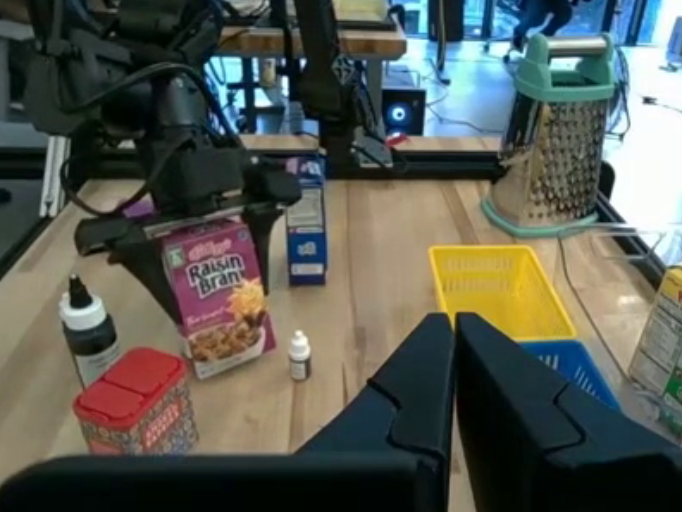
[request] how far the spot at pixel (608, 109) from the spot at pixel (558, 4)
Give it in inches. Just the number.
[reply] 144.2
[request] Who's closer to the camera, the spot at pixel (102, 38) or the spot at pixel (179, 350)?
[reply] spot at pixel (102, 38)
[request] At what distance from the camera does the spot at pixel (569, 395) appear in inches? Just the number.
[reply] 2.6
[request] Estimate the camera's range to the spot at pixel (558, 4). Give it in inches. Just the number.
[reply] 147.5
